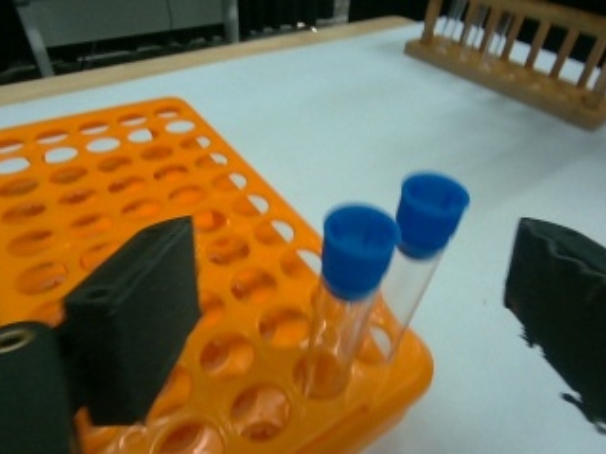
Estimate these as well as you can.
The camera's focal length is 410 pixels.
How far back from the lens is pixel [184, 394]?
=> 12.9cm
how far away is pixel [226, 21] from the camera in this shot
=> 176.4cm
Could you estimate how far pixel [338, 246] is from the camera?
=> 8.3cm
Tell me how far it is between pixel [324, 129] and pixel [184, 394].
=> 27.3cm
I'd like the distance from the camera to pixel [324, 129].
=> 35.8cm
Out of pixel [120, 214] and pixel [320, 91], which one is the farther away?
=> Pixel [320, 91]
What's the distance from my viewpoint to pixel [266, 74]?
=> 44.1cm
